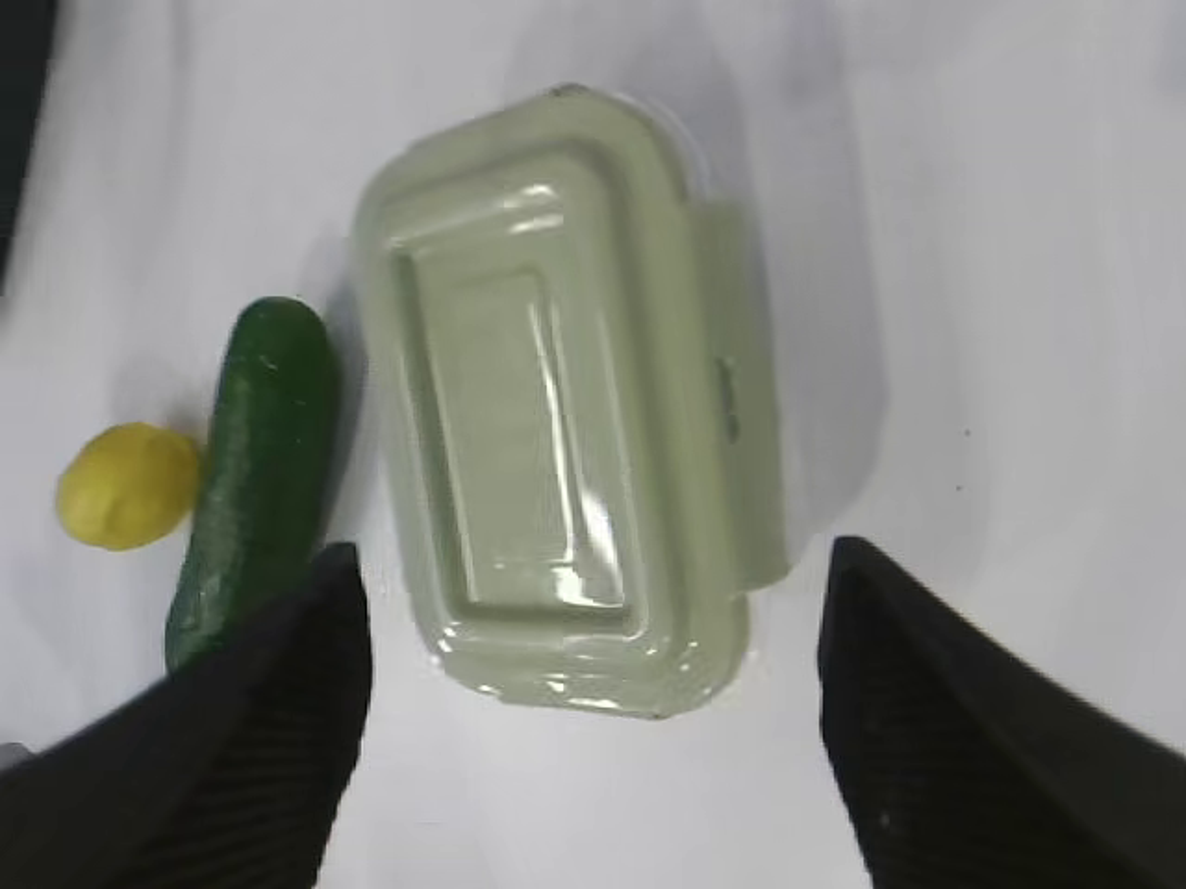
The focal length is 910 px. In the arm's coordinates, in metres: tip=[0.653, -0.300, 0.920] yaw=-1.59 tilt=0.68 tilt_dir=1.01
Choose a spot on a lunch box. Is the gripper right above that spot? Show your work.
Lunch box: pixel (566, 397)
Spot straight below the gripper: (877, 466)
Gap right in the image ≈ -0.058 m
Gap up in the image ≈ 0.019 m
Image right, in the arm's axes = (cos(yaw), sin(yaw)) = (cos(-1.59), sin(-1.59)) = (-0.019, -1.000)
Image up, in the arm's axes = (-sin(yaw), cos(yaw)) = (1.000, -0.019)
Move = gap right × image right + gap up × image up = -0.058 × (-0.019, -1.000) + 0.019 × (1.000, -0.019) = (0.020, 0.058) m
New position = tip + move = (0.653, -0.300) + (0.020, 0.058) = (0.673, -0.242) m
Length of the move = √(0.020² + 0.058²) = 0.061 m
Lined up (within 0.02 m)? 0.061 ≥ 0.02, so no
